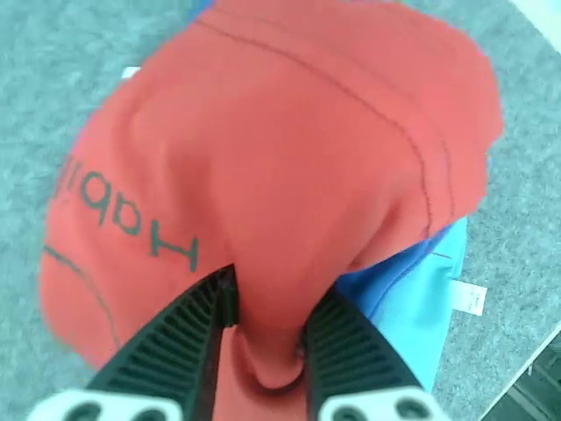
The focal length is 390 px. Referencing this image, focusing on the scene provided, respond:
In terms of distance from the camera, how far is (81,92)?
0.221m

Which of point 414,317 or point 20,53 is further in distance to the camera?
point 20,53

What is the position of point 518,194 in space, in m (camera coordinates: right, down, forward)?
(0.144, -0.010, 0.249)

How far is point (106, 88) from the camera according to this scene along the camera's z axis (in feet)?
0.727

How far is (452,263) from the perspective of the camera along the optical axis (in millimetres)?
196

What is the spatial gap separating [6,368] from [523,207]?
32.2 cm

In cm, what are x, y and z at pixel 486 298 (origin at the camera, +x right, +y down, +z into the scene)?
(12.5, 5.5, 25.0)

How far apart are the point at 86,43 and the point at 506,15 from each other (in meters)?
0.248

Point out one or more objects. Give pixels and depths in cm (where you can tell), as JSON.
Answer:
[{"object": "folded red shirt", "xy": [264, 167]}, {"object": "white tag", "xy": [464, 299], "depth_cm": 19.1}, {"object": "blue shirt", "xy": [412, 290], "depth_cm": 18.8}]

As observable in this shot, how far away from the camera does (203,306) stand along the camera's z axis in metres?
0.108

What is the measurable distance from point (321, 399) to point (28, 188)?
0.694 ft

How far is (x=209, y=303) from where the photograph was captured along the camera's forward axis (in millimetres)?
110

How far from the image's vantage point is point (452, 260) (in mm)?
196

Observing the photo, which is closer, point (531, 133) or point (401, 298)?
point (401, 298)

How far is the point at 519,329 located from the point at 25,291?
29.8cm

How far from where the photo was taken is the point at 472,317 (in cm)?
25.0

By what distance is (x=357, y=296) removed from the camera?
16.4 centimetres

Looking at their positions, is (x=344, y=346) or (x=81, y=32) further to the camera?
(x=81, y=32)
